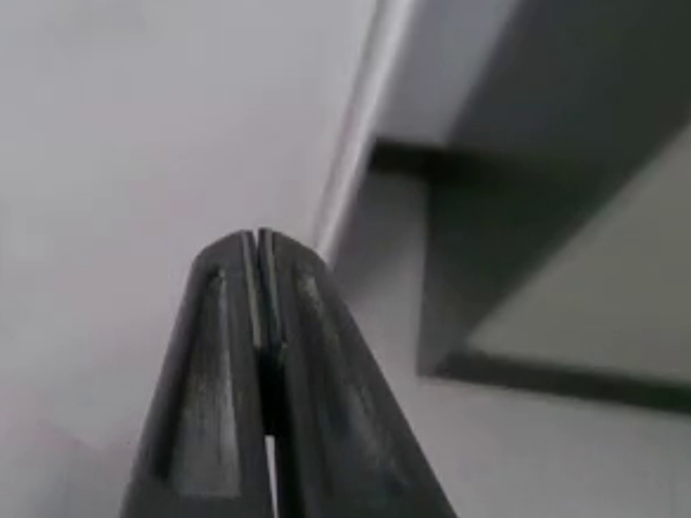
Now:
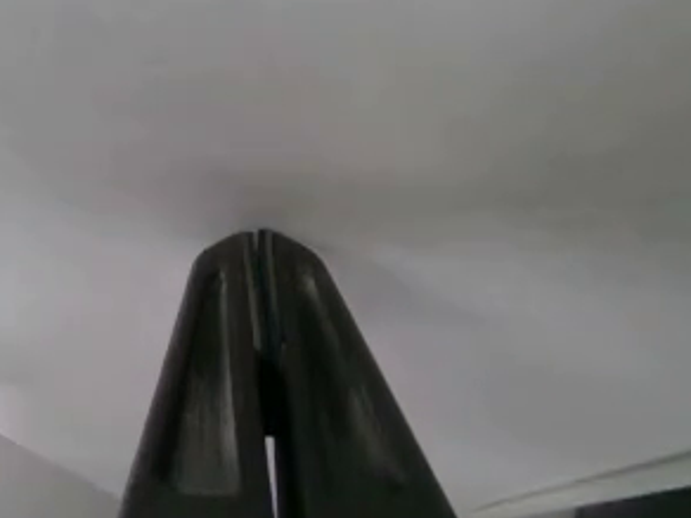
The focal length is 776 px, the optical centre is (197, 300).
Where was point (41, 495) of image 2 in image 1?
out of view
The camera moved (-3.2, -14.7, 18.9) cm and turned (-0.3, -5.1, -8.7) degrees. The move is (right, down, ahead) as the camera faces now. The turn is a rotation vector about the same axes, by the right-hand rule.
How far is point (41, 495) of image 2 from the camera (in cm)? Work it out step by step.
Match in image 1: out of view, so can't triangulate
Depth by eye ~ 88.2 cm
